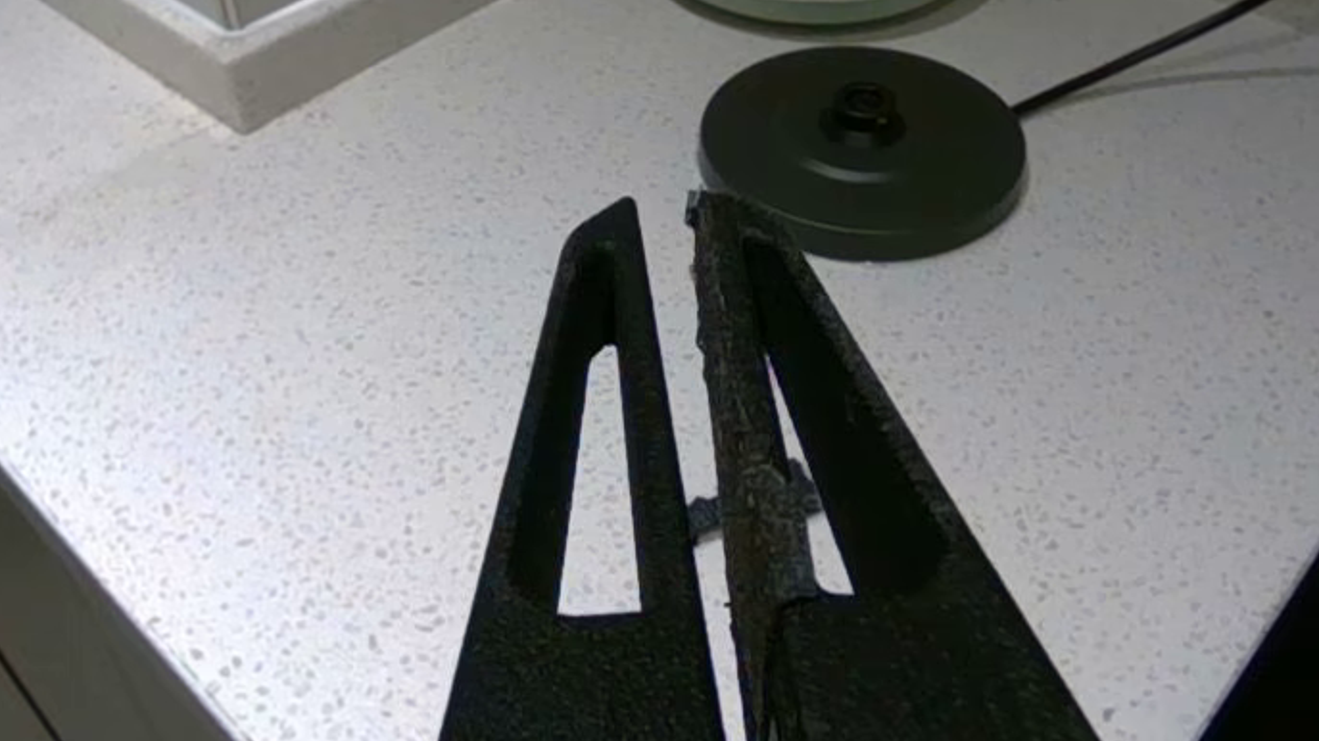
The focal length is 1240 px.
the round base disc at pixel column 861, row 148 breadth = 14 centimetres.
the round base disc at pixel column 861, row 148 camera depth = 53 centimetres.
